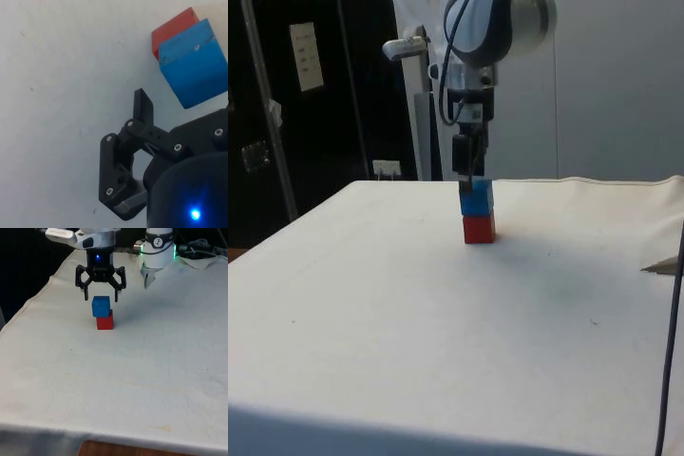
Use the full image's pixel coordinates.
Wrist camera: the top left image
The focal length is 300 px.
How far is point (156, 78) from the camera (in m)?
0.361
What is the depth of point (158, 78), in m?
0.360
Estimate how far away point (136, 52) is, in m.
0.340
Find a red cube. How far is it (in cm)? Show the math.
Pixel: (174, 30)
Opposite edges: (152, 49), (193, 9)
Apparent size = sqrt((193 - 152)^2 + (49 - 9)^2) = 57 px
Actual size ≈ 5.7 cm
Distance from the camera = focal length * actual size / apparent size = 300 * 5.7 / 57 = 30.0 cm
